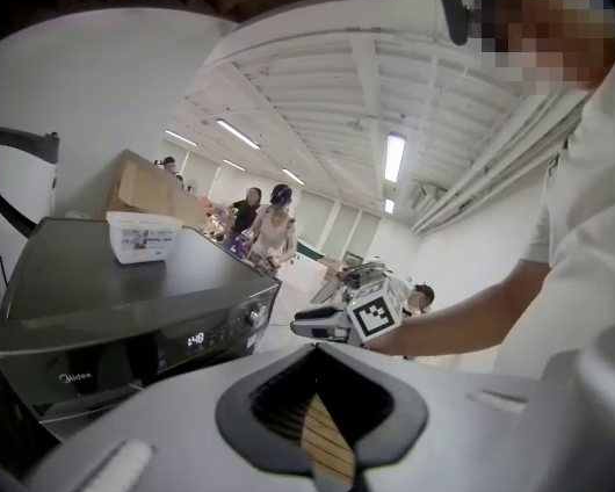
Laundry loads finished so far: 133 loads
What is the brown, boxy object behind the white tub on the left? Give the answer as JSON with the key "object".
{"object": "cardboard box"}
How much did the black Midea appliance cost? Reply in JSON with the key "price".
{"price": "can't tell from the photo"}
What depth does the camera see the spot at pixel (253, 312) at (feet)? Tell me briefly.
Its depth is about 1.3 ft.
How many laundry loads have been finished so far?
133 loads
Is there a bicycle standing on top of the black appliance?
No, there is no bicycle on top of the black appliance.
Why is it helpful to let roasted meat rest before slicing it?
Resting lets the meat hold on to more of its juices when it is cut.
